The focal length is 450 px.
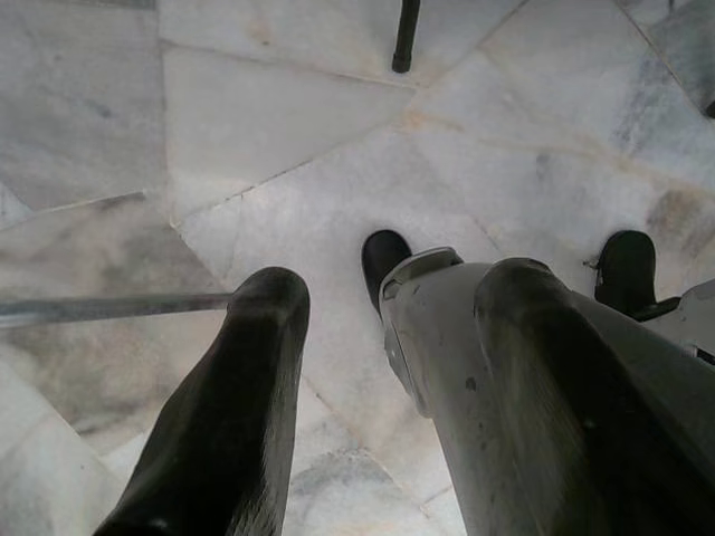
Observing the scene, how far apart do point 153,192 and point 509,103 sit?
47.6cm

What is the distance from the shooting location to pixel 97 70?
557mm

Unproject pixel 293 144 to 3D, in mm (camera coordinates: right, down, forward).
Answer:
(-85, -160, 571)

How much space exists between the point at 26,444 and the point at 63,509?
10.6 centimetres

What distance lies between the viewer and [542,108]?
0.572 metres

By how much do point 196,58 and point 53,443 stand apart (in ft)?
1.825

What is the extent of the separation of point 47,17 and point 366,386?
2.052 ft

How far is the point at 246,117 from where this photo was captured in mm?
566

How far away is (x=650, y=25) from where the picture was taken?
56.3 centimetres

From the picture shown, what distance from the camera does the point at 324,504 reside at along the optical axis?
625mm

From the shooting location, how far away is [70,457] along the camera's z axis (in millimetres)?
610

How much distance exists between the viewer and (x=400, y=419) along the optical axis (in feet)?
2.004

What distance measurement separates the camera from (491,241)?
586 mm

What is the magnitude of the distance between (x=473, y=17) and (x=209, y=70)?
1.119 feet

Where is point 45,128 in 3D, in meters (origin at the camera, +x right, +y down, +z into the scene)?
(-0.405, -0.181, 0.565)

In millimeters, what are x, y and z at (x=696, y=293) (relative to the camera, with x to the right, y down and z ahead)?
(335, 24, 438)

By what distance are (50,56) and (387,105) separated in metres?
0.431

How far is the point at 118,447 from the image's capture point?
609mm
